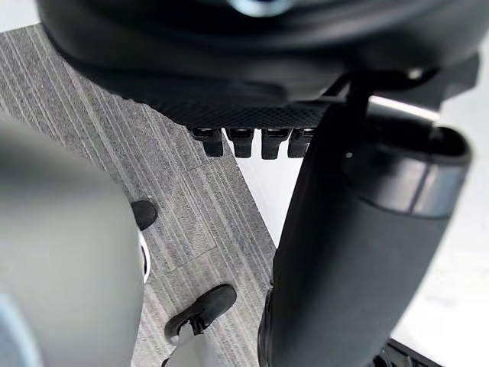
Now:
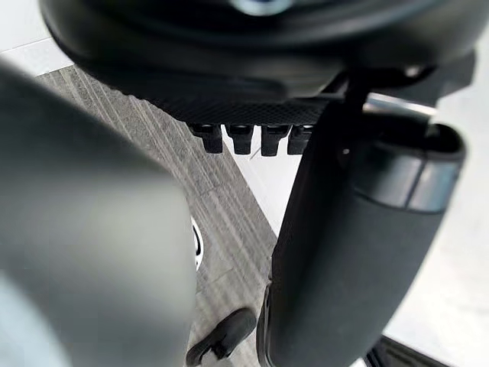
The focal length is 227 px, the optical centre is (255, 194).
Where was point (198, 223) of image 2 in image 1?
[183, 199]
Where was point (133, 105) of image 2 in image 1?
hidden
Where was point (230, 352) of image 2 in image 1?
[208, 325]
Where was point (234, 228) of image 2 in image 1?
[221, 206]
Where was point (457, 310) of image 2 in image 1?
[424, 298]
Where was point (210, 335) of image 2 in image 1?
[189, 308]
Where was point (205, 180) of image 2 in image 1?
[193, 155]
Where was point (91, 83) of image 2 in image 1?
hidden
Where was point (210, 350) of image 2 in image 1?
[188, 322]
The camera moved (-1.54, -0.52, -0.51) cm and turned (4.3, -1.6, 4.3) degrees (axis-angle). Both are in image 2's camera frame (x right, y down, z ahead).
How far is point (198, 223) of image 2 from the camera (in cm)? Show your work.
Match in image 1: (183, 199)
Lens distortion: small
Without the rotation = (183, 199) rotated by (-4.3, 1.6, -4.3) degrees = (191, 221)
Shift in x = 191 - 198 = -7 px, too small to triangulate
Depth by eye ≈ 59.4 cm
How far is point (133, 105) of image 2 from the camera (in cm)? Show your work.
Match in image 1: hidden, so can't triangulate
Depth by eye ≈ 59.0 cm
